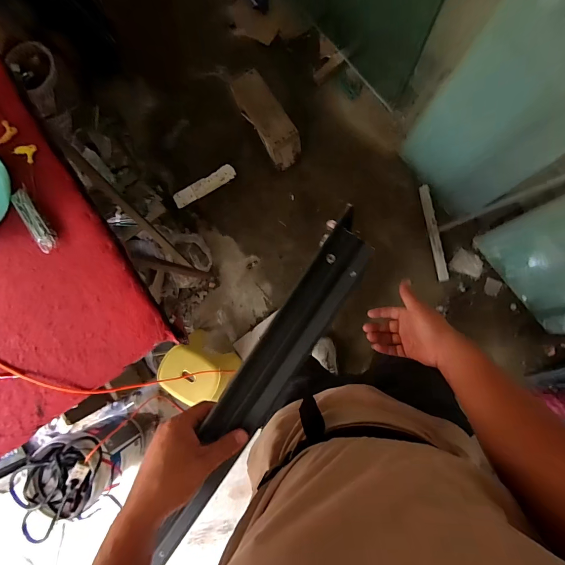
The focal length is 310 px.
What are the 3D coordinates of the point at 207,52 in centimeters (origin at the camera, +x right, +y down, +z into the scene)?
(-40.4, -122.9, 166.8)

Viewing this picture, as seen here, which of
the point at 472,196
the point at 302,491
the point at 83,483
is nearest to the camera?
the point at 302,491

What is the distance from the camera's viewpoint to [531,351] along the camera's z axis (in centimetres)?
135.3

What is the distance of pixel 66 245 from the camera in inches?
29.14

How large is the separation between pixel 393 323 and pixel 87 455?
1.26 metres

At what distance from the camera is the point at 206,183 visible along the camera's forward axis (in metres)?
1.58

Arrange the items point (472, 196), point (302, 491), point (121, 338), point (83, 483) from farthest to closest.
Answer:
point (472, 196) → point (83, 483) → point (121, 338) → point (302, 491)

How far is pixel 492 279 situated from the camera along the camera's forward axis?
136.2cm

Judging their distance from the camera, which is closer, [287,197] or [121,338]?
[121,338]

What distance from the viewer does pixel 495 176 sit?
4.047 ft

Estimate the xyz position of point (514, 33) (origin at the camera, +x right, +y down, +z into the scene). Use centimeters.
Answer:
(69.1, -73.9, 93.0)

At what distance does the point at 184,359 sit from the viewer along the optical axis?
4.220 feet

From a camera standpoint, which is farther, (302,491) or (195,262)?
(195,262)

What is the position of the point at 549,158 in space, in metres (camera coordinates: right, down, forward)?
(0.916, -0.425, 1.066)

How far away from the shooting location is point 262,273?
1513 mm

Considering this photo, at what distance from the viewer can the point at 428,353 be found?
499 mm

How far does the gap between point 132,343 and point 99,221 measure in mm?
311

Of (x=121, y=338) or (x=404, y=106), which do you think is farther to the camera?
(x=404, y=106)

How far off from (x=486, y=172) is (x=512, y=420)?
120.7cm

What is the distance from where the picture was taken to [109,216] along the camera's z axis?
1220mm

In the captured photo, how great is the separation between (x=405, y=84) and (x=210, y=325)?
1.40 m

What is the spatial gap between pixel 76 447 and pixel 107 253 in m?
0.92

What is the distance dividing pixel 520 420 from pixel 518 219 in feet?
4.12
